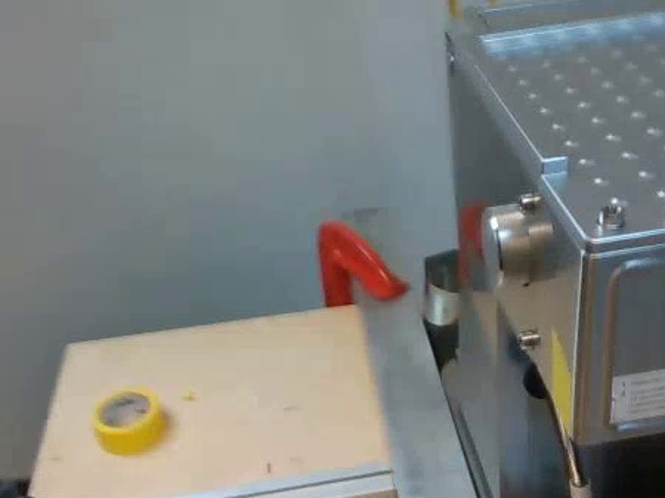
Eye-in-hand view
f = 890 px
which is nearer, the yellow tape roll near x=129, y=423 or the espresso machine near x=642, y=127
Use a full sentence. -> Of the yellow tape roll near x=129, y=423 and the espresso machine near x=642, y=127, the lower depth value goes to the espresso machine.
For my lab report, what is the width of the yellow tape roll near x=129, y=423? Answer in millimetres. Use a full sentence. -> The breadth of the yellow tape roll near x=129, y=423 is about 55 millimetres.
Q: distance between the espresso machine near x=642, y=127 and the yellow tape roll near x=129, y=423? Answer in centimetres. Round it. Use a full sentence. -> The espresso machine near x=642, y=127 and the yellow tape roll near x=129, y=423 sit about 50 centimetres from each other.
